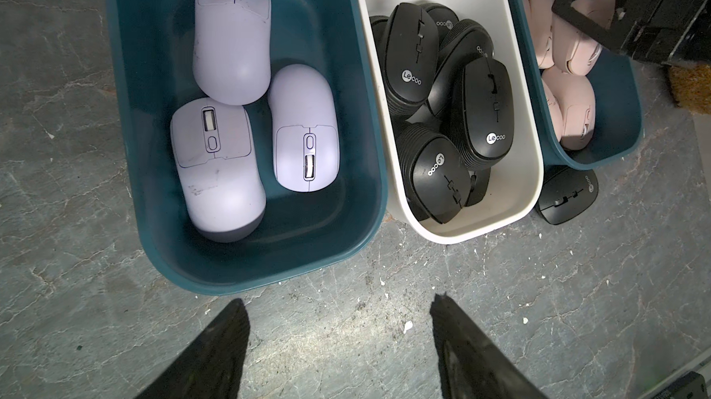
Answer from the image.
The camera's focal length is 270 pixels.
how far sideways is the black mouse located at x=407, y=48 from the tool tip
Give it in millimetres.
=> 57 mm right
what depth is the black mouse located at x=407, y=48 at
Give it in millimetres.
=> 231 mm
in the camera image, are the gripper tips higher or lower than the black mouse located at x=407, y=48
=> lower
